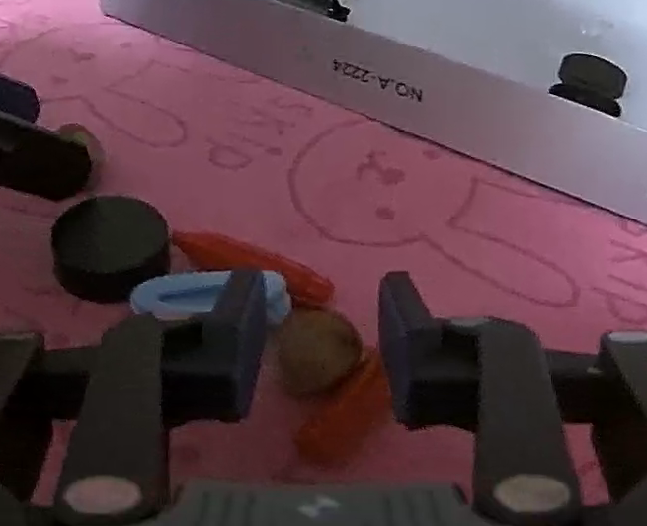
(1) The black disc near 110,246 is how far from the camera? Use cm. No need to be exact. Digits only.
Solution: 20
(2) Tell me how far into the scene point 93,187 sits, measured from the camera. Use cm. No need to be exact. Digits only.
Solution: 23
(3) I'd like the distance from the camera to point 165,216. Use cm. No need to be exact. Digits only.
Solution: 23
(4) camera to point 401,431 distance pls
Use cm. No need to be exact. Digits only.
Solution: 18
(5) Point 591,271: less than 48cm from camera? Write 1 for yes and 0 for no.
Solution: 1
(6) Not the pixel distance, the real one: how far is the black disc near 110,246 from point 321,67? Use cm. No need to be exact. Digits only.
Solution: 12
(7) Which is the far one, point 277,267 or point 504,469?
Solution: point 277,267
